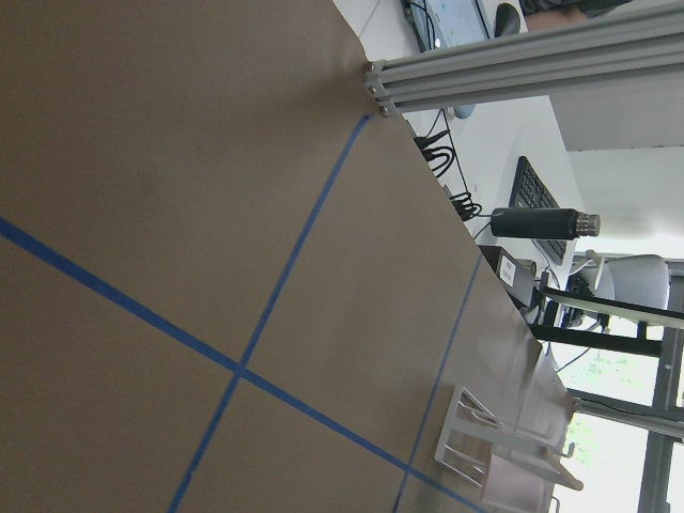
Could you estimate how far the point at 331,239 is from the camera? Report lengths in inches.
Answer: 23.7
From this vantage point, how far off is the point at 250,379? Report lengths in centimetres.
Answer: 52.0
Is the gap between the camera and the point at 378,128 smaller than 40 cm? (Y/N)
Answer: N
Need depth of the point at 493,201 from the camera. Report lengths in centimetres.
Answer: 117.5
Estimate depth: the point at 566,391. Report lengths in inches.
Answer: 56.0
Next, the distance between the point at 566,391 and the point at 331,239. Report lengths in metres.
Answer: 1.125
